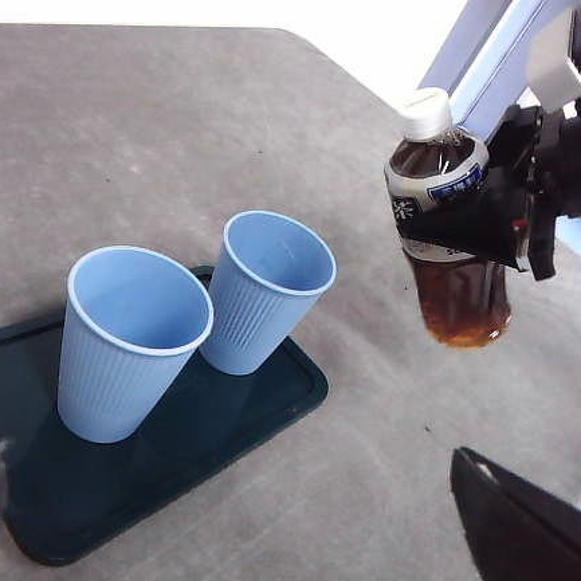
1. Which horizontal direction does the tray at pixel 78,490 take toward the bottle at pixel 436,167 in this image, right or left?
right
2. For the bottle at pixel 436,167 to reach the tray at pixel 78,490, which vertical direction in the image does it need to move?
down
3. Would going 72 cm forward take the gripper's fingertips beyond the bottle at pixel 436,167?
yes
